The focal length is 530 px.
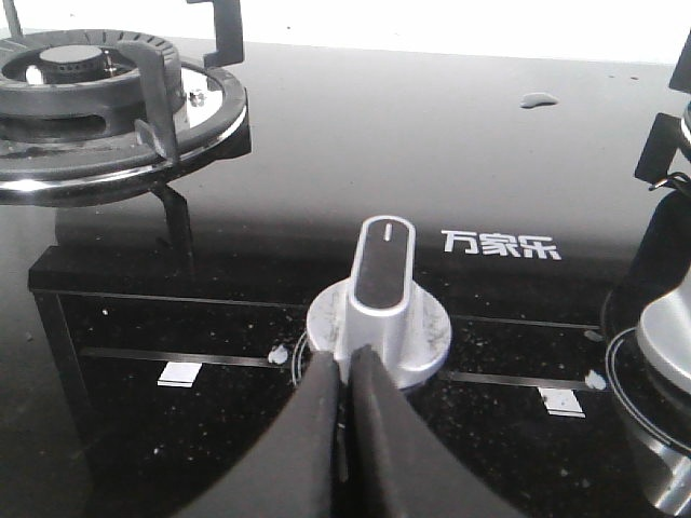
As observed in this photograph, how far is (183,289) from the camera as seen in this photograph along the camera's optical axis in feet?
0.664

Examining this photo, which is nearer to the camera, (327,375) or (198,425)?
(327,375)

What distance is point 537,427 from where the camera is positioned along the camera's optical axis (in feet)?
0.507

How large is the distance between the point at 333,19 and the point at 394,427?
52.3cm

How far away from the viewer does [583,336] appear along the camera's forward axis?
7.26 inches

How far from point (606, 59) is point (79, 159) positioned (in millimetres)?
495

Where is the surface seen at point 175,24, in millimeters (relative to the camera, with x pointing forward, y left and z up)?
(538, 171, 214)

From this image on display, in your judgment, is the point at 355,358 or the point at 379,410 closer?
the point at 379,410

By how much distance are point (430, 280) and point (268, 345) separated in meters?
0.070

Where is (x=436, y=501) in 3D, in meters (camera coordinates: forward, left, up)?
(0.056, -0.010, -0.028)

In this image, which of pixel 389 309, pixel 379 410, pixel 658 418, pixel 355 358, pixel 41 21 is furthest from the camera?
pixel 41 21

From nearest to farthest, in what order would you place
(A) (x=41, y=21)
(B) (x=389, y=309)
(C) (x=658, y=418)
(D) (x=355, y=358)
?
(D) (x=355, y=358) → (B) (x=389, y=309) → (C) (x=658, y=418) → (A) (x=41, y=21)

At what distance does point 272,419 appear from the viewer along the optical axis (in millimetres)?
153

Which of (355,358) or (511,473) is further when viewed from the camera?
(511,473)

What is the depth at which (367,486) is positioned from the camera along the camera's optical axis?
0.234 ft

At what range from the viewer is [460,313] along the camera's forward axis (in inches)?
7.62

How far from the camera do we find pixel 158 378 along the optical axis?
6.62 inches

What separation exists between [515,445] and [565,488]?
0.052 ft

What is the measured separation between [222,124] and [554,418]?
0.235m

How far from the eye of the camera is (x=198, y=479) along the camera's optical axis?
0.141 metres

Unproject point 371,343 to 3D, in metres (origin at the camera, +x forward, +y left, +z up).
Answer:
(0.136, -0.007, -0.027)

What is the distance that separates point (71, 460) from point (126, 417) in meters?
0.017

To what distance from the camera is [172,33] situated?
539mm
